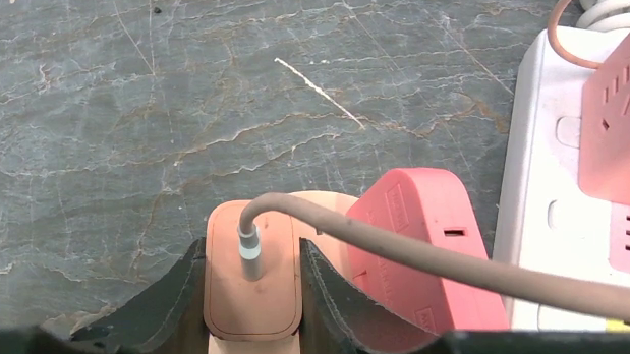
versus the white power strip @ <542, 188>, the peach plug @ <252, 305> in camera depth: closer
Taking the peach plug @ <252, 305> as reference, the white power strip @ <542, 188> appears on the right side in the photo.
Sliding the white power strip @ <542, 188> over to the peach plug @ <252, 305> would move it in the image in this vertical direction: down.
